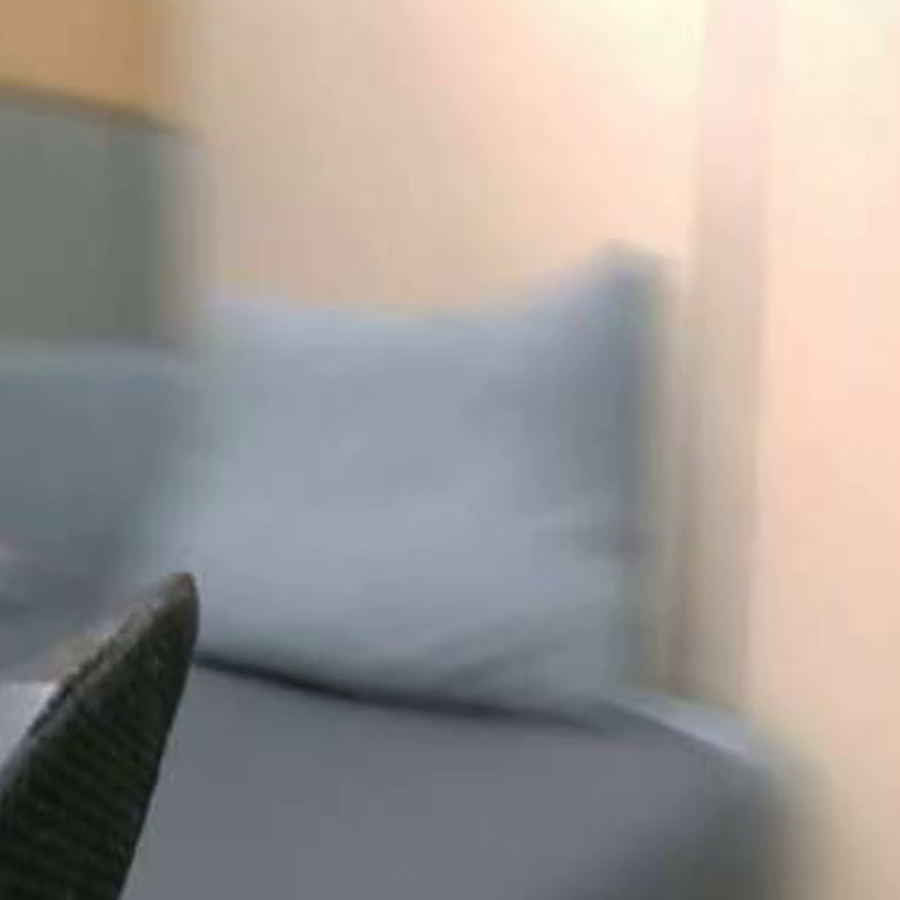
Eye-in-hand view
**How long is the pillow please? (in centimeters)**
57.6 cm

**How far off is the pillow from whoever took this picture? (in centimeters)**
102.8 cm

